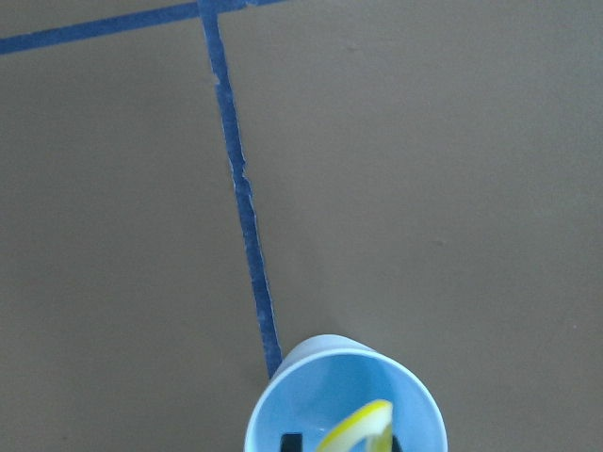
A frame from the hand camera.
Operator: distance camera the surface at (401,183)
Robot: 25.5 centimeters
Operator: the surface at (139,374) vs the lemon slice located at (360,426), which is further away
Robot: The surface at (139,374)
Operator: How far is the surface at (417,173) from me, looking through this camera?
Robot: 25.6 centimeters
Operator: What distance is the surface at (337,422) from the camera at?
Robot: 24.2 centimeters
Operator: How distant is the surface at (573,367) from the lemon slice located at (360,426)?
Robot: 16.8 centimeters
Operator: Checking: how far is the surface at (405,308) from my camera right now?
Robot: 25.2 centimeters
